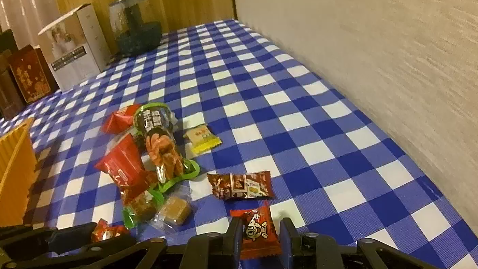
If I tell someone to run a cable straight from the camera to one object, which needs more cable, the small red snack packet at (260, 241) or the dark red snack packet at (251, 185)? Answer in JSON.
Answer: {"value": "the dark red snack packet"}
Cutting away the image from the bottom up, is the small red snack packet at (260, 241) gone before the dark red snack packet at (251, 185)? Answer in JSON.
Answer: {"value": "yes"}
